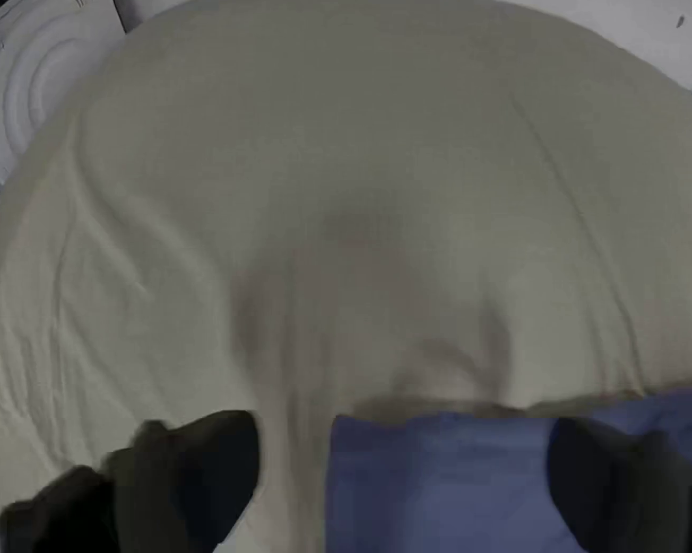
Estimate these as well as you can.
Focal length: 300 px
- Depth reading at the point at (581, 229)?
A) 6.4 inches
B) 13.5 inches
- A)
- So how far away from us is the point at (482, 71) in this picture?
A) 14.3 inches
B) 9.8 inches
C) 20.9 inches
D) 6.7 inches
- B)
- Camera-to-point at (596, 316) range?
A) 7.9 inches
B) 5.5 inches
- B)
